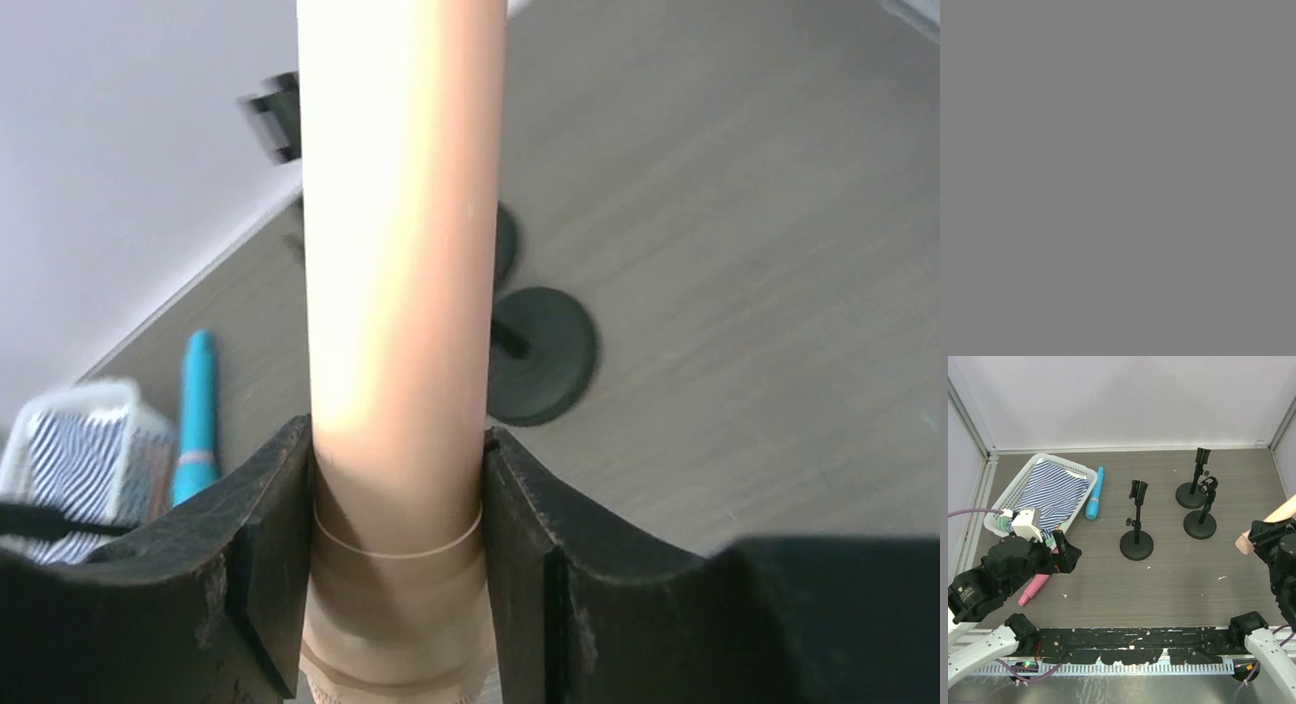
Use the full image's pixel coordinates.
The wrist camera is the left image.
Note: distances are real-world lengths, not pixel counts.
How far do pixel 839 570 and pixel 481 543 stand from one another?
0.094 meters

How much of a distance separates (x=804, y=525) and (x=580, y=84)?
396 millimetres

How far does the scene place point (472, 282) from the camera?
0.106 meters

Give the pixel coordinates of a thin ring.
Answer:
[399,550]

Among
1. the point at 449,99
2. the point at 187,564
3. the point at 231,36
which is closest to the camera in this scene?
the point at 187,564

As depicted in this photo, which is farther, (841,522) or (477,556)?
(841,522)

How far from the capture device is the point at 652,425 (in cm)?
43.9

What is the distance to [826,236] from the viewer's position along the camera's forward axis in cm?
42.4

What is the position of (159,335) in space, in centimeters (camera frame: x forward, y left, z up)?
(79.2, 40.4, 2.2)

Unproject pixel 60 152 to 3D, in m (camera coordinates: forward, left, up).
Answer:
(0.632, 0.432, 0.212)

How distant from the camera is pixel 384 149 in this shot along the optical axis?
0.094m

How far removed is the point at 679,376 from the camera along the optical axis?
0.442 meters

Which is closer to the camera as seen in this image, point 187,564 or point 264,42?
point 187,564

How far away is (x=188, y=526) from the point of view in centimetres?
8.1

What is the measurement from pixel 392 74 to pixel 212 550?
69mm

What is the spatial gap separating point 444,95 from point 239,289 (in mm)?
693

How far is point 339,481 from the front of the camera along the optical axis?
11.2 centimetres

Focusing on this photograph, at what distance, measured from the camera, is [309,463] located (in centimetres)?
11.8
